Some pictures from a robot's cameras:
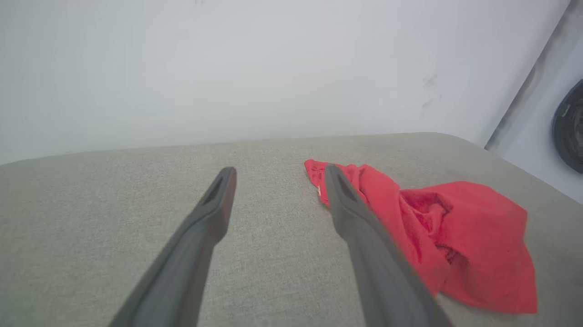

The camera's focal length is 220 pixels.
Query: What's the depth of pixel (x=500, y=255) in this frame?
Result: Pixel (x=500, y=255) sits about 0.194 m away.
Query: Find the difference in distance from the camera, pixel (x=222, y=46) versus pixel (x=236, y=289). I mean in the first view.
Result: Something like 0.312 m.
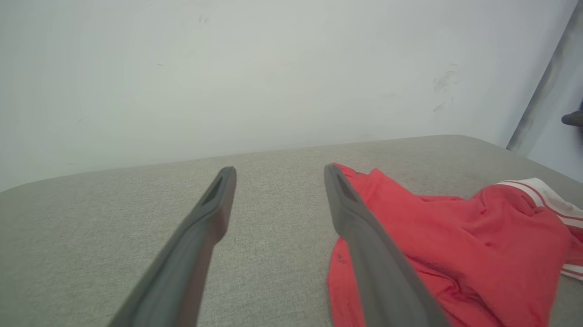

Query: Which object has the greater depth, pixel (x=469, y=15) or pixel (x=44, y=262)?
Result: Pixel (x=469, y=15) is more distant.
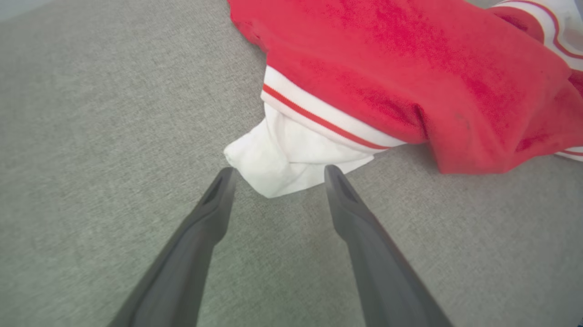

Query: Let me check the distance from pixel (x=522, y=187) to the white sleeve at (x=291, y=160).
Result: About 0.174 m.
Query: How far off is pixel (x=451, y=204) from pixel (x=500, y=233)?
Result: Best guess: 0.041 m.
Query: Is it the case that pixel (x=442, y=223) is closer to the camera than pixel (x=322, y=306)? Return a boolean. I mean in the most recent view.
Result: false
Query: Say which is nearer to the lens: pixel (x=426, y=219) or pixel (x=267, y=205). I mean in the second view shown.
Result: Pixel (x=426, y=219) is nearer.
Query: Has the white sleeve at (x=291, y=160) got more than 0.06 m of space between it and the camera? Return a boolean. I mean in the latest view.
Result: true
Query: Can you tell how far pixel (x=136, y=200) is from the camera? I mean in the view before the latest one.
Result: Depth: 0.314 m.
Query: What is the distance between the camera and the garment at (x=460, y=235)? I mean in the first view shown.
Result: Somewhere near 0.201 m.
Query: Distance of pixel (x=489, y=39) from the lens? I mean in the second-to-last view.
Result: Roughly 0.707 m from the viewpoint.
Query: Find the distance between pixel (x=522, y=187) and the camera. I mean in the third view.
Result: Maybe 0.156 m.
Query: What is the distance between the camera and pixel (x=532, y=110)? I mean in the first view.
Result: About 0.908 m from the camera.
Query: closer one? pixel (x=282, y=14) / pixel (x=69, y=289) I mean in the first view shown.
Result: Pixel (x=69, y=289) is nearer the lens.
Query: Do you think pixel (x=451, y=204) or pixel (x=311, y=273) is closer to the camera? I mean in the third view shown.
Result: Pixel (x=311, y=273) is nearer the lens.
